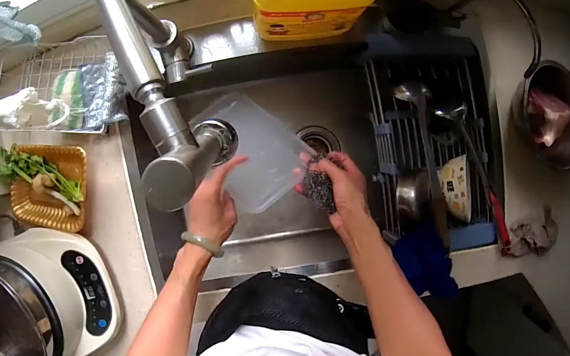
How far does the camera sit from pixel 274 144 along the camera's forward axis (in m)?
0.56

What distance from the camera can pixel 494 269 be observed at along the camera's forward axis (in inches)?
22.94

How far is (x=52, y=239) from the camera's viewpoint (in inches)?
18.31

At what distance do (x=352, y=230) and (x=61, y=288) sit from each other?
1.508ft

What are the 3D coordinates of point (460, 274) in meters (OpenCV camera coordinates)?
(0.337, 0.164, 0.574)

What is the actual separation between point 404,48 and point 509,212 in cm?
36.3

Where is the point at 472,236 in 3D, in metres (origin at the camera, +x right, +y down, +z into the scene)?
(0.354, 0.091, 0.569)

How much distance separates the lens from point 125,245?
0.53 metres

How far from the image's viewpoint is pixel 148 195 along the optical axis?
6.30 inches

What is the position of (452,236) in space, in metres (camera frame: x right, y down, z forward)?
(0.308, 0.093, 0.570)

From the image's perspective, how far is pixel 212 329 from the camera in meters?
0.43

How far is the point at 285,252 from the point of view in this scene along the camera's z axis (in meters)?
0.77

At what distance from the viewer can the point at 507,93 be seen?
559 mm

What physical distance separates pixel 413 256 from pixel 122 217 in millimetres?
494

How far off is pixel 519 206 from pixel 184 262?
2.038 ft

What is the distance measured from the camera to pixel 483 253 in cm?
58.0

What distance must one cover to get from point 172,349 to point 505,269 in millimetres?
639

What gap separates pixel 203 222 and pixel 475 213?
0.52 meters
